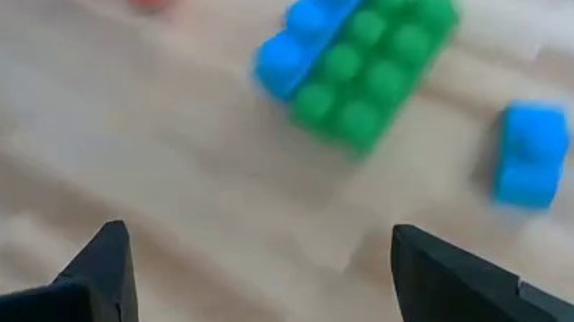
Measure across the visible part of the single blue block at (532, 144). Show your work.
Physical size ≈ 6.2 cm
Edge pixels: (523, 207), (538, 104)
Apparent size = sqrt((538 - 523)^2 + (207 - 104)^2) = 104 px
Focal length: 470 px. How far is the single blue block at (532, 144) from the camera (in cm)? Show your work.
Distance = focal length * physical size / apparent size = 470 * 6.2 / 104 = 28.0 cm
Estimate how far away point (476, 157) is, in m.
0.316
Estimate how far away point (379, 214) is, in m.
0.319
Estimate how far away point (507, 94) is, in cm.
32.3
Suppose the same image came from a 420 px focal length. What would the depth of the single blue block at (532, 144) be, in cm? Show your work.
Distance = focal length * physical size / apparent size = 420 * 6.2 / 104 = 25.0 cm
